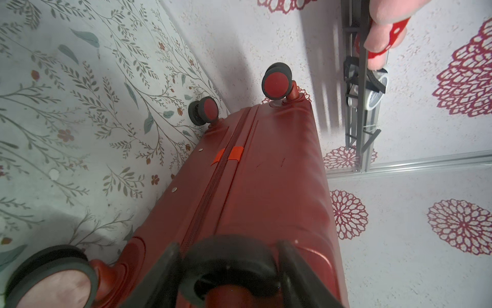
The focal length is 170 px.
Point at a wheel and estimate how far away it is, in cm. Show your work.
Pixel: (277, 78)
Edges: (262, 81), (291, 81)
Size in the image = 291 - 262 = 29 px
Actual size ≈ 5.7 cm
Distance from the camera = focal length · actual size / size in the image = 170 · 5.7 / 29 = 33.4 cm
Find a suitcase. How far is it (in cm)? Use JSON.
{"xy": [270, 180], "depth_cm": 19.1}
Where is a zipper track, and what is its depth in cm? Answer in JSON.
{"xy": [221, 168], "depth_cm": 25.5}
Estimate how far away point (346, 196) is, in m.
0.80
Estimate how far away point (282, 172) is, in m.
0.19
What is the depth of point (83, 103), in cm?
21.7
